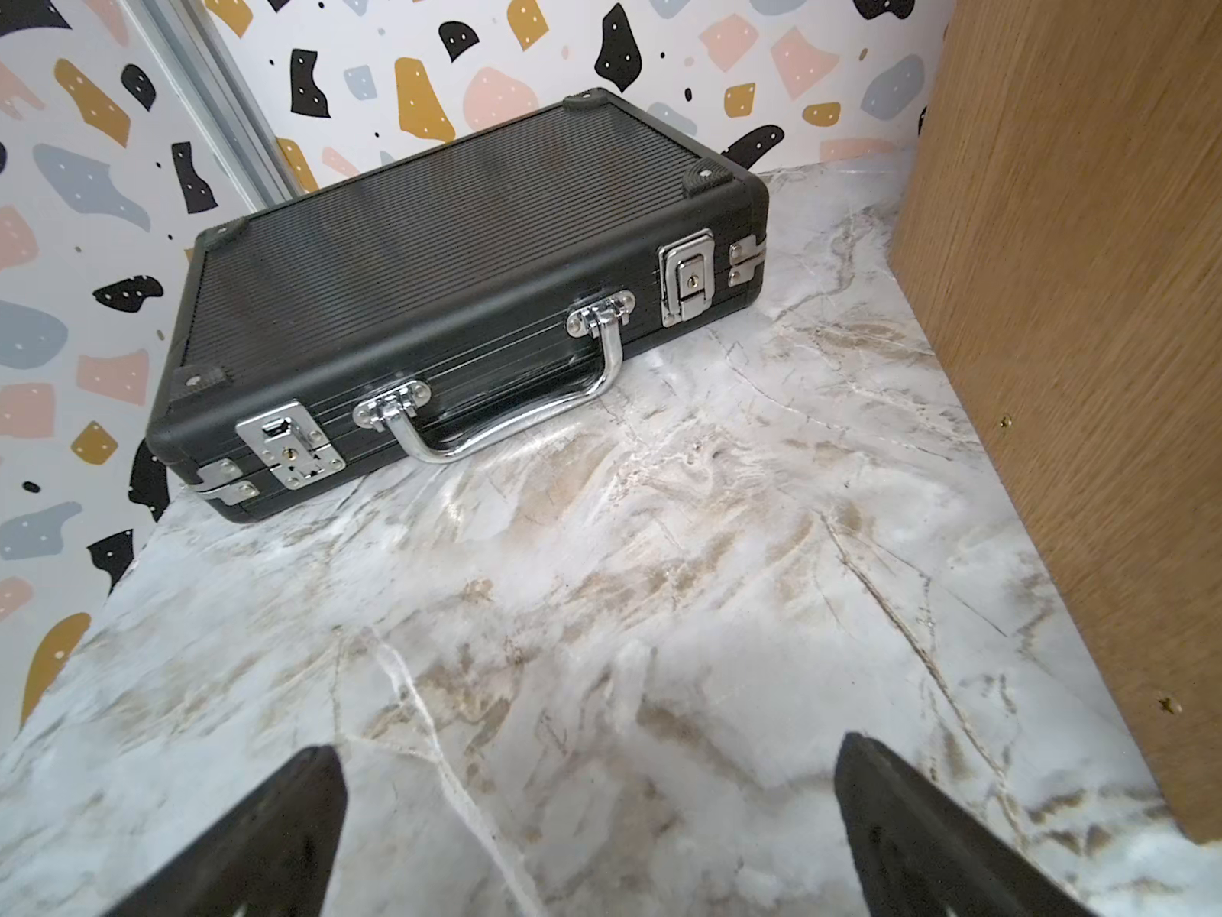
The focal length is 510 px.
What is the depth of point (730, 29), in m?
0.34
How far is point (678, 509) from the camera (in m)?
0.22
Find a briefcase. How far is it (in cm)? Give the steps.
Location: (424, 307)
Edge pixels: (152, 411), (764, 186)
Size in the image = sqrt((764 - 152)^2 + (411 - 186)^2) = 652 px
True size ≈ 28.5 cm
Distance from the camera = focal length * true size / size in the image = 510 * 28.5 / 652 = 22.3 cm
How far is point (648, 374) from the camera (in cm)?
27.0
